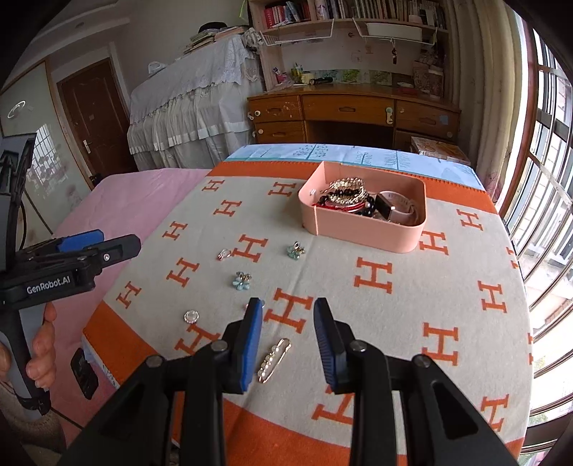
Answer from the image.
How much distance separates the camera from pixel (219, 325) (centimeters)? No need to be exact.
23 cm

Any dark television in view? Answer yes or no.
No

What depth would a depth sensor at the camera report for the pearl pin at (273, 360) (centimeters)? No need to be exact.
20 cm

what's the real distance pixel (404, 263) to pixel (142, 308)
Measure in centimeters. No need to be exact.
37 cm

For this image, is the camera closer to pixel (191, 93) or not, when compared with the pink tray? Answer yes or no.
No

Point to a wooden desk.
(351, 115)

